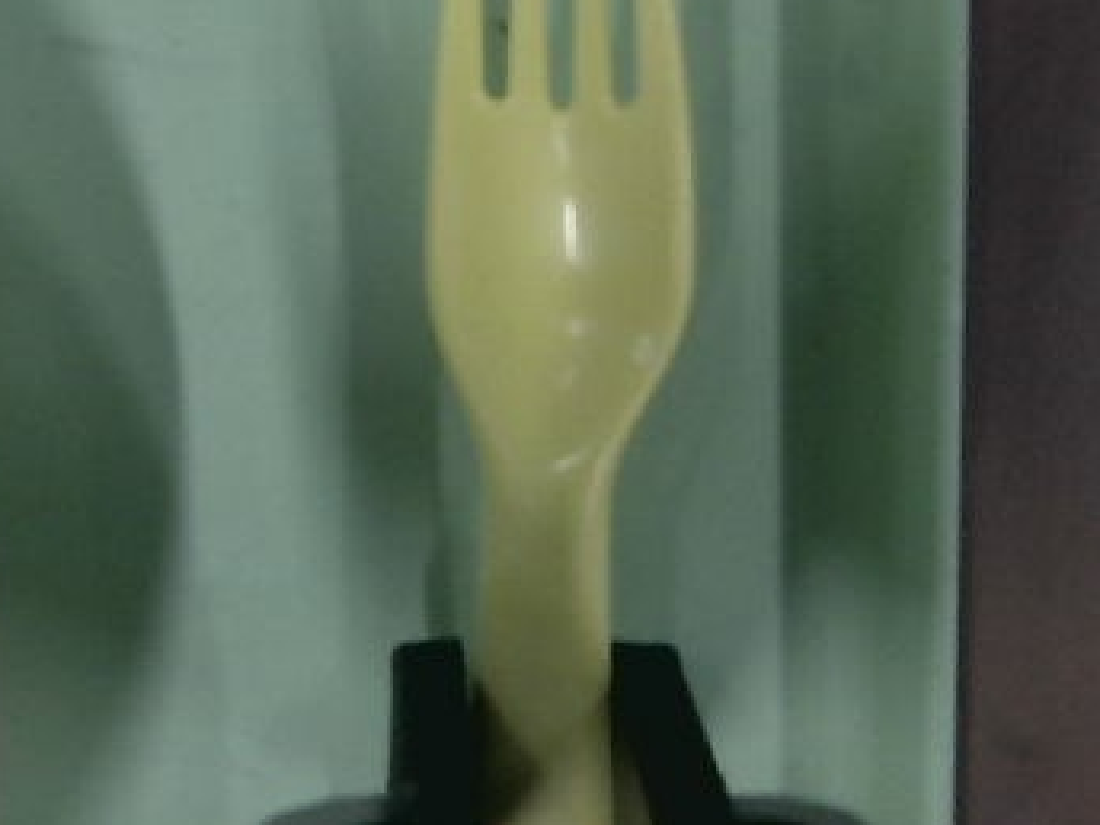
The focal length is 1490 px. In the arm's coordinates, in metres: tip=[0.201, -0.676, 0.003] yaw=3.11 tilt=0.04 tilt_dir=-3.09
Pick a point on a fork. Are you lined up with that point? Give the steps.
Fork: pixel (557, 196)
Spot straight below the gripper: (536, 744)
Error right in the image ≈ 0.001 m
Error up in the image ≈ 0.060 m
Image right, in the arm's axes = (cos(yaw), sin(yaw)) = (cos(3.11), sin(3.11)) = (-1.000, 0.032)
Image up, in the arm's axes = (-sin(yaw), cos(yaw)) = (-0.032, -1.000)
Move = error right × image right + error up × image up = 0.001 × (-1.000, 0.032) + 0.060 × (-0.032, -1.000) = (-0.003, -0.060) m
New position = tip + move = (0.201, -0.676) + (-0.003, -0.060) = (0.198, -0.736) m
Distance to move = √((-0.003)² + (-0.060)²) = 0.060 m
Lined up (within 0.02 m)? 0.060 ≥ 0.02, so no
